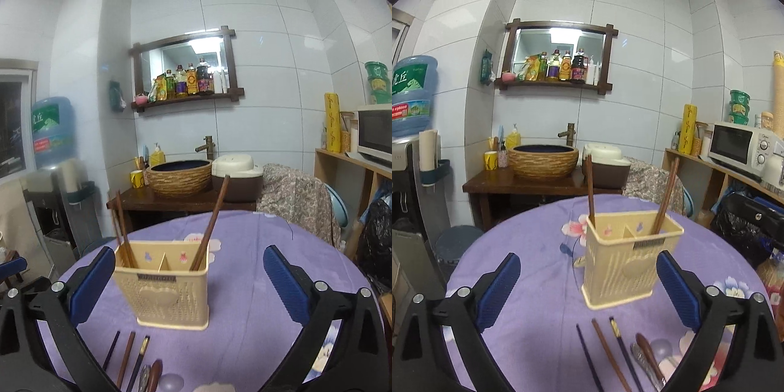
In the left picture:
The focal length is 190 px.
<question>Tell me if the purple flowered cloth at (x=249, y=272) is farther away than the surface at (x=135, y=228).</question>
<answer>no</answer>
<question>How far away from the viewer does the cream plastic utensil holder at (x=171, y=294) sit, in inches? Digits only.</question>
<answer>9.0</answer>
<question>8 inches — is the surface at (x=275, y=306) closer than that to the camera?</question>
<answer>no</answer>
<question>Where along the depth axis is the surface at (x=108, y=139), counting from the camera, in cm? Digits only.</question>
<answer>96.8</answer>
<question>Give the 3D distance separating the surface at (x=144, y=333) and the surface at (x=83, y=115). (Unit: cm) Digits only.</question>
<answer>110.5</answer>
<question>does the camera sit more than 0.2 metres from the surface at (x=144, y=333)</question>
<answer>yes</answer>
